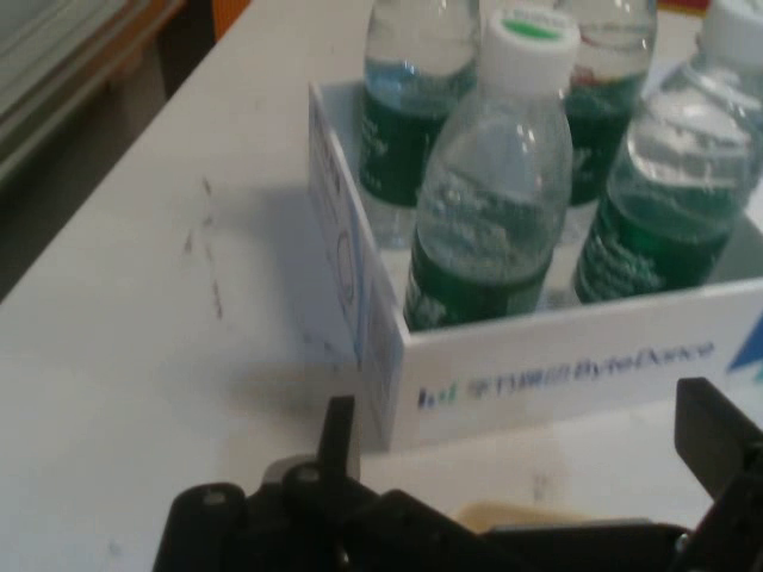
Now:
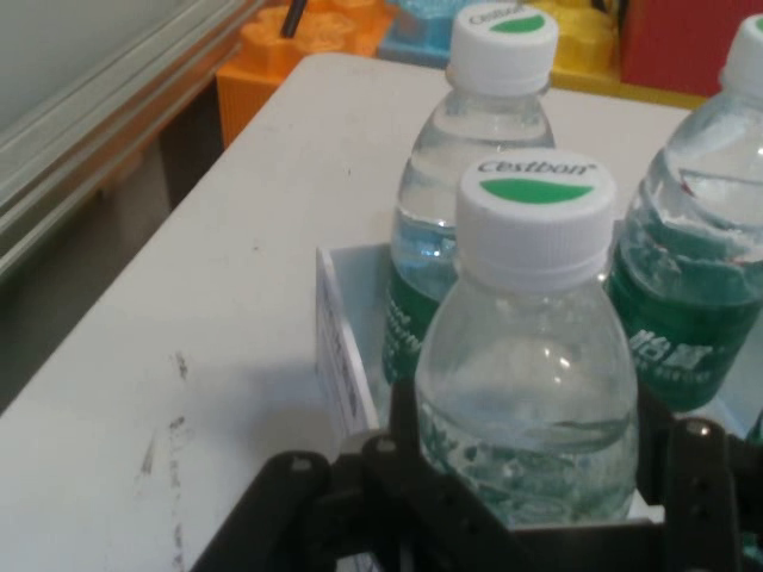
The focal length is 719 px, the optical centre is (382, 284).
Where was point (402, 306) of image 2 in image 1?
[372, 118]
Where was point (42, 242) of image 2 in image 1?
[69, 116]
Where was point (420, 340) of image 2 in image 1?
[385, 143]
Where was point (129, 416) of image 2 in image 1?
[171, 217]
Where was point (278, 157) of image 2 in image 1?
[272, 36]
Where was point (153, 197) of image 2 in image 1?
[153, 92]
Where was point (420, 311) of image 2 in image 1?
[384, 119]
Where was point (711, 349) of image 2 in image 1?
[591, 149]
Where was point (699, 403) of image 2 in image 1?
[588, 197]
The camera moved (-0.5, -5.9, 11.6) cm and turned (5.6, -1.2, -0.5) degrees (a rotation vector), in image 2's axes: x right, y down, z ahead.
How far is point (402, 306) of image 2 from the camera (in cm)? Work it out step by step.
Same point in image 1: (372, 118)
Lens distortion: small
Corrected for the turn = (372, 118) rotated by (-5.6, 1.2, 0.5) degrees = (388, 191)
Disparity in y = 191 - 306 = -115 px
Pixels from centre = 191 - 284 = -93 px
Depth = (focal length · move down - pixels from centre · move ahead) / disparity = (719 · (-5.9) - (-93) · 11.6) / (-115) = (-4242.1 - (-1078.8)) / (-115) = -3163.3 / (-115) = 27.5 cm
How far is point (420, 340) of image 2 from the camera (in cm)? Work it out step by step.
Same point in image 1: (385, 143)
Lens distortion: small
Corrected for the turn = (385, 143) rotated by (-5.6, 1.2, 0.5) degrees = (401, 215)
Disparity in y = 215 - 340 = -125 px
Pixels from centre = 215 - 284 = -69 px
Depth = (focal length · move down - pixels from centre · move ahead) / disparity = (719 · (-5.9) - (-69) · 11.6) / (-125) = (-4242.1 - (-800.4)) / (-125) = -3441.7 / (-125) = 27.5 cm
